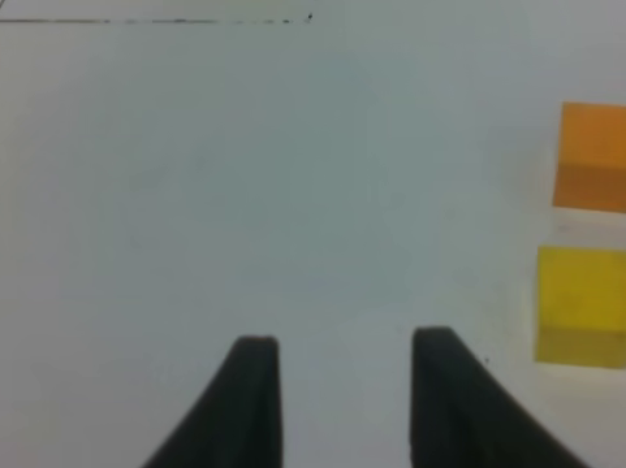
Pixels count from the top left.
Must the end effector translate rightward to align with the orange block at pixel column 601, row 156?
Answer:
Yes
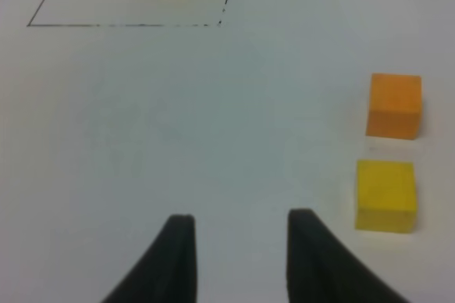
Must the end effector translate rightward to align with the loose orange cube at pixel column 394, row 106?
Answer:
Yes
